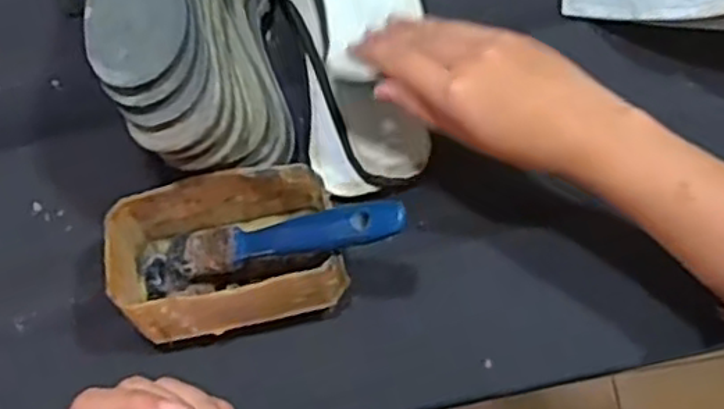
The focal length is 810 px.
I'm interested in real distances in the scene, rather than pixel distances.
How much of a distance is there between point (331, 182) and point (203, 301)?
0.387 feet

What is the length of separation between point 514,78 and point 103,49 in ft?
0.678

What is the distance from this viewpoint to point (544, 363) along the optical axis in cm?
47.9

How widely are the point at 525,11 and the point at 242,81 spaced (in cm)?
21.9

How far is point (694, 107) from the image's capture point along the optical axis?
536mm

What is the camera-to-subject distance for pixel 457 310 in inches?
19.34

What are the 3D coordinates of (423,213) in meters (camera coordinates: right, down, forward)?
(0.038, 0.006, 0.502)

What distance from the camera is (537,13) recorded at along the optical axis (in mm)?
560

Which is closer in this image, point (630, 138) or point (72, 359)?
point (630, 138)

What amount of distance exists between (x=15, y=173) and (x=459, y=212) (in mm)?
282

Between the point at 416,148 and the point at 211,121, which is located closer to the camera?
the point at 211,121

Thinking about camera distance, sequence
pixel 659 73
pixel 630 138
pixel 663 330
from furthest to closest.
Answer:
pixel 659 73 → pixel 663 330 → pixel 630 138

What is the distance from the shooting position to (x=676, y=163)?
0.396m

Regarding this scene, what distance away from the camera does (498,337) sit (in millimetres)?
486

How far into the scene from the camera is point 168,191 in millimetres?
463

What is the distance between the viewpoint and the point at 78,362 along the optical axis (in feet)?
1.603

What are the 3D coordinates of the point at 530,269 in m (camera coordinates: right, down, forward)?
(0.103, 0.040, 0.495)

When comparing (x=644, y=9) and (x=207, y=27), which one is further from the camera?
(x=644, y=9)

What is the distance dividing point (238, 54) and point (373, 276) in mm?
155

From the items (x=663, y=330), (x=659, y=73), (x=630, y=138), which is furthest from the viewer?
(x=659, y=73)

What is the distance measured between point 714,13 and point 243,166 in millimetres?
291

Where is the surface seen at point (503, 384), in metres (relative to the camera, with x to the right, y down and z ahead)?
(0.084, 0.107, 0.479)

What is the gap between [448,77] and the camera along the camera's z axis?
1.340 ft
